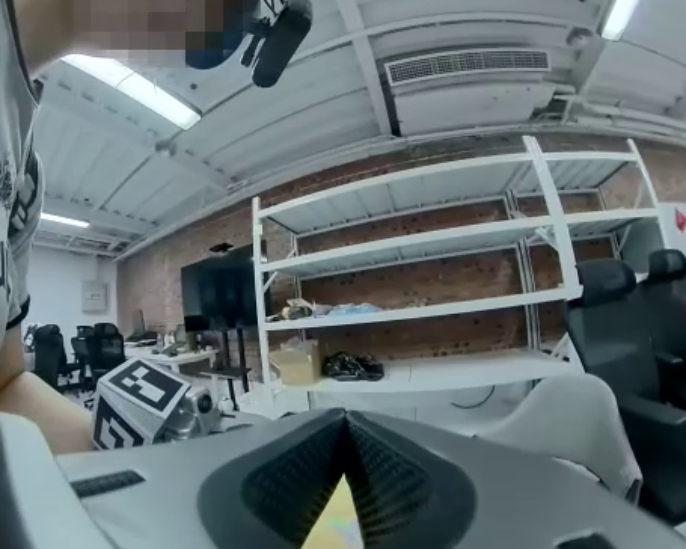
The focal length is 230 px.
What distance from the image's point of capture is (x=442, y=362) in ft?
4.550

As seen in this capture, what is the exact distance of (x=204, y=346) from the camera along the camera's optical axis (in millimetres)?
2187

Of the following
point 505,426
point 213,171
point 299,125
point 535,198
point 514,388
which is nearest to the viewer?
point 505,426

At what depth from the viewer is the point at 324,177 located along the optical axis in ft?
6.725

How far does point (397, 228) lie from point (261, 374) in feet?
6.032

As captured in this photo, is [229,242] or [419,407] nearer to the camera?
[419,407]

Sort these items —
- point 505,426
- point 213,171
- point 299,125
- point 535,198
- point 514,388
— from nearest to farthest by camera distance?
point 505,426 → point 514,388 → point 535,198 → point 299,125 → point 213,171

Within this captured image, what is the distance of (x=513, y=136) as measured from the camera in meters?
1.562

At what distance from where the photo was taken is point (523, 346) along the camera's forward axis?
1.369 metres

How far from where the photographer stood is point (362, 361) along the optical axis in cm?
128.1

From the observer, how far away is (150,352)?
2.002 meters

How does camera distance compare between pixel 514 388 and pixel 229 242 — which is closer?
pixel 514 388

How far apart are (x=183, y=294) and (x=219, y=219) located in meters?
0.955

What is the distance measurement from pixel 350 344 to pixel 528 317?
1.385 m

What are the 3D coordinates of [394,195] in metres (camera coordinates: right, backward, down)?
(0.342, -1.480, -0.536)

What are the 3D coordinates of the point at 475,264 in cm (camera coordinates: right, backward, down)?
(99.6, -156.8, -8.8)

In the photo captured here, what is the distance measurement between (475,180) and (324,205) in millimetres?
1010

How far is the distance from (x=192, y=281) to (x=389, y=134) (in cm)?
223.5

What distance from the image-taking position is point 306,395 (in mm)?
1651

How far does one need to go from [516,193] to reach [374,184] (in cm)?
117.3

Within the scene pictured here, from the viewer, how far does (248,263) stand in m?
1.746

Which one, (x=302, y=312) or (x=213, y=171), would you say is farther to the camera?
(x=213, y=171)

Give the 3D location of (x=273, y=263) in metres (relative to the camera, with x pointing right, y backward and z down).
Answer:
(-0.447, -1.433, -0.076)
